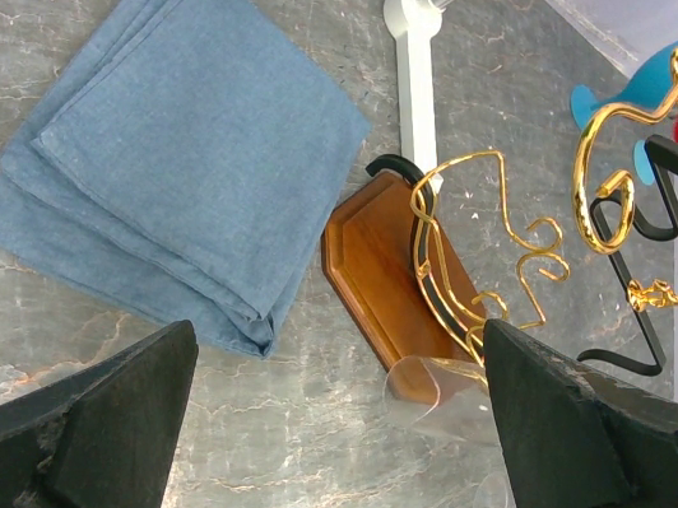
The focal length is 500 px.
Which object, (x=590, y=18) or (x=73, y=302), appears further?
(x=590, y=18)

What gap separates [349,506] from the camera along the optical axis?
0.407 m

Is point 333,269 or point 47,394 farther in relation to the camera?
point 333,269

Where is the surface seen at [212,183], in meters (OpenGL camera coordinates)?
(-0.090, 0.049, -0.353)

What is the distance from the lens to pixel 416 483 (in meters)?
0.450

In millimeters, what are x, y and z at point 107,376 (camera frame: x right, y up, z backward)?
(-46, -25, -99)

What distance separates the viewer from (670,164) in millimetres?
243

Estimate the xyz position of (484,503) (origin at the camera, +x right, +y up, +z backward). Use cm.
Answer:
(14.9, -25.5, -49.8)

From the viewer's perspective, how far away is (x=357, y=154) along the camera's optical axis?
1.491 feet

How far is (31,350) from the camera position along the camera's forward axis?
0.295 metres

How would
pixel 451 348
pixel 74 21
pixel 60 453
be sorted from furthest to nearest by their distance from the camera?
1. pixel 451 348
2. pixel 74 21
3. pixel 60 453

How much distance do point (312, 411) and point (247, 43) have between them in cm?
29.4

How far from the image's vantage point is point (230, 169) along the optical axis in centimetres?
36.3

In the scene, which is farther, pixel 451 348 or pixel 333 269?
pixel 451 348

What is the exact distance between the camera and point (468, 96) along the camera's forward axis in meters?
0.557

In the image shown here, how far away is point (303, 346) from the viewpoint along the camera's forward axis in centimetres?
40.1

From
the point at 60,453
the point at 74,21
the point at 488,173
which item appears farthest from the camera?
the point at 488,173

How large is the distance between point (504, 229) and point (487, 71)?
0.187 m

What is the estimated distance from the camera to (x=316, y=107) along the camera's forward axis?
16.31 inches

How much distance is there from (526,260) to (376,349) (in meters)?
0.254

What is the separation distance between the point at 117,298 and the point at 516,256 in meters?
0.433

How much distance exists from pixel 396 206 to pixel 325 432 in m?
0.205

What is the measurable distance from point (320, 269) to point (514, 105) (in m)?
0.355
